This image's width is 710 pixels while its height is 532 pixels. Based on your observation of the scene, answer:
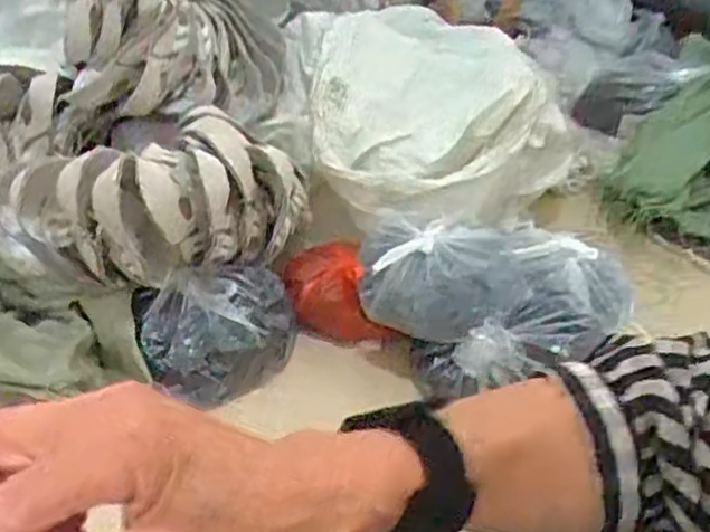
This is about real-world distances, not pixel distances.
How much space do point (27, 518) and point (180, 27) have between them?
1.112m

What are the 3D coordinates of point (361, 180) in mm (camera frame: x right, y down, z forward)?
(10, -133, 1191)

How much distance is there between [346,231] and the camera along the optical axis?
1222mm

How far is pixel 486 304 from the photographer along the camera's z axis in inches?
41.89

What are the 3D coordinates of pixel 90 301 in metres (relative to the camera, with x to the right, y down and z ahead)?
(-0.384, 0.051, 1.103)

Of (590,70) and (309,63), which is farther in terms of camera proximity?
(590,70)

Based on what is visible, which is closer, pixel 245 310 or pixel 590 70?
pixel 245 310

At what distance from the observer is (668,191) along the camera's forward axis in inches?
54.79

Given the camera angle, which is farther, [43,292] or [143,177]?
[43,292]

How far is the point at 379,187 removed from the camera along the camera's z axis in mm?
1192

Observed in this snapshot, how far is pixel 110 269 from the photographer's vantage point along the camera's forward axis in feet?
3.539

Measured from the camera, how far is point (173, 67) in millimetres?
1210

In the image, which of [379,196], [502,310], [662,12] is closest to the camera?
[502,310]

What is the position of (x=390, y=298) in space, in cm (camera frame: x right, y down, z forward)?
(5.1, 4.7, 108.8)

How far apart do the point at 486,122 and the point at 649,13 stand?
783 millimetres

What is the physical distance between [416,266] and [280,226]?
23.6cm

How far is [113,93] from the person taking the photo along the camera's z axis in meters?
1.167

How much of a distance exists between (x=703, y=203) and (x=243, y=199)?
843mm

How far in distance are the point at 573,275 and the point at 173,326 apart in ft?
1.883

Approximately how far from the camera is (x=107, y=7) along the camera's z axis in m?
1.241

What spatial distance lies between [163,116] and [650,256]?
84.4 centimetres

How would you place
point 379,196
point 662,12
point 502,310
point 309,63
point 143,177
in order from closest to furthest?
1. point 143,177
2. point 502,310
3. point 379,196
4. point 309,63
5. point 662,12

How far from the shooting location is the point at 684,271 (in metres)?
1.302
